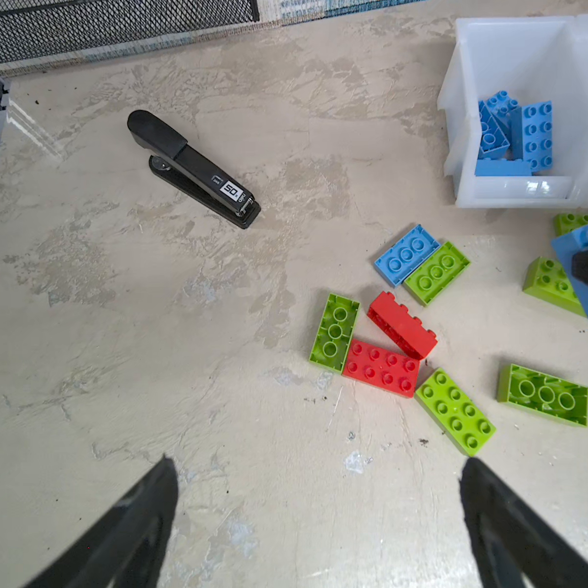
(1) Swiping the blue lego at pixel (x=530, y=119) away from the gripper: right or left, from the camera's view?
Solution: right
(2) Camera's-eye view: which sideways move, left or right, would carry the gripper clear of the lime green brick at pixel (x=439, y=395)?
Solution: left
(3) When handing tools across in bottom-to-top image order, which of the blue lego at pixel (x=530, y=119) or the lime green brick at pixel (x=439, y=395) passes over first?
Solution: the lime green brick
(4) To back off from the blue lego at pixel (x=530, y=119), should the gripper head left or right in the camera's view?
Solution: left
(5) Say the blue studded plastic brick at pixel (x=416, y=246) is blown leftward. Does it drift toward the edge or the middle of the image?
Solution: the middle
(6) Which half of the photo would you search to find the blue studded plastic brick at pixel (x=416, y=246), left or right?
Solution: right
